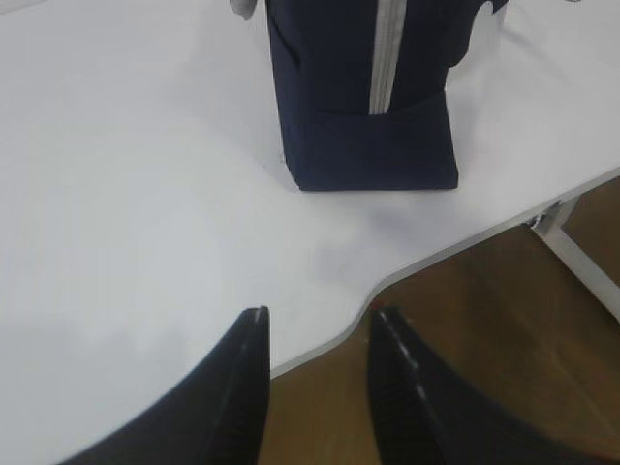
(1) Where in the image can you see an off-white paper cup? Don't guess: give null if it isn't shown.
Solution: null
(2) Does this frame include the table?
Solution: yes
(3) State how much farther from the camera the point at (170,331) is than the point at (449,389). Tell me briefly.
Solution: It's 27.1 cm farther away.
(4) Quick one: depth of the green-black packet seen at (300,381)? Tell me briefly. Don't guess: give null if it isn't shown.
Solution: null
